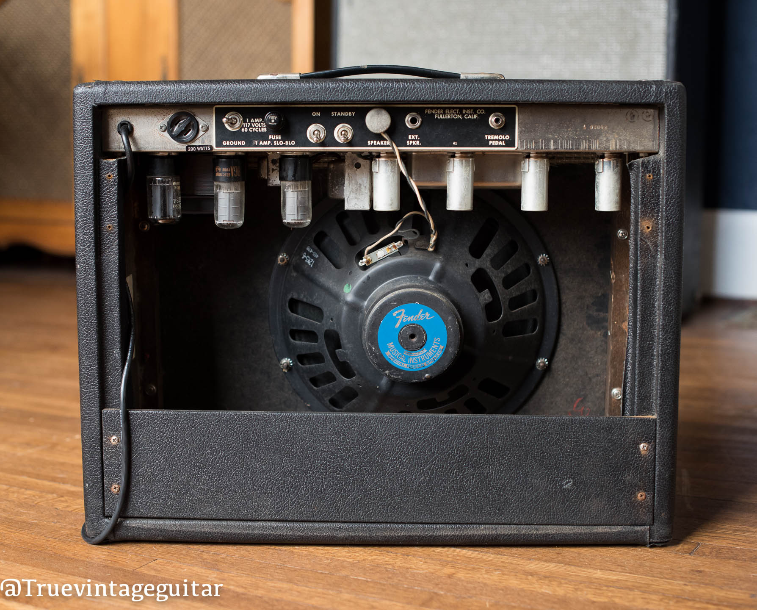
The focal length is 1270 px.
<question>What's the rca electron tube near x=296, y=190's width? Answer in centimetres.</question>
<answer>3 centimeters</answer>
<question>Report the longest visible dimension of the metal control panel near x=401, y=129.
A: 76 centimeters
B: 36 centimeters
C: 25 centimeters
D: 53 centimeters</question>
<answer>D: 53 centimeters</answer>
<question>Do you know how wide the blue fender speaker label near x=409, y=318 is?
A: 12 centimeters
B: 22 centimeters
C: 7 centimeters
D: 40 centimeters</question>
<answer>C: 7 centimeters</answer>
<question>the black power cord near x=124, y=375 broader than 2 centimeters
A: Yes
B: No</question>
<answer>B: No</answer>
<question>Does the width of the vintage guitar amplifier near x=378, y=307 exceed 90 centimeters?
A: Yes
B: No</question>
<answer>B: No</answer>
